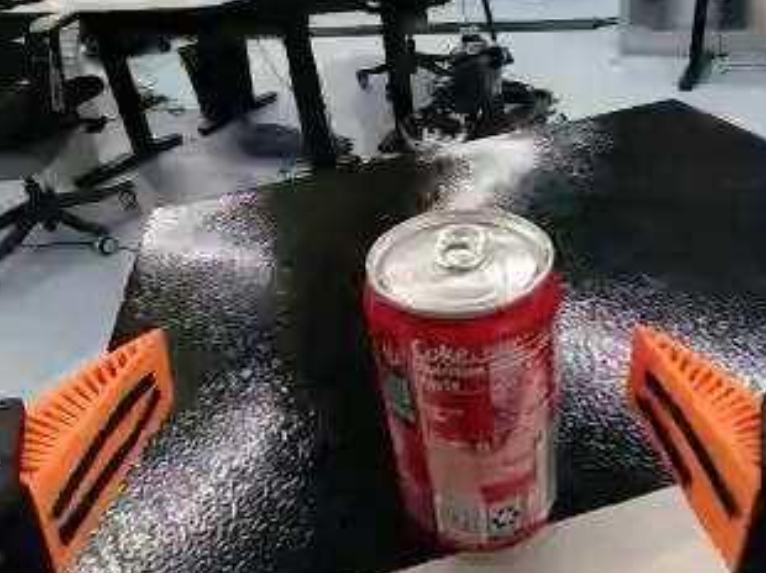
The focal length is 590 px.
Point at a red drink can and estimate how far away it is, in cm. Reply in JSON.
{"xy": [460, 280], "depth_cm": 16.2}
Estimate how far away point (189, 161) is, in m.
2.767
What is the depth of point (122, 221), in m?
2.302
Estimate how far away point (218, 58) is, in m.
3.177
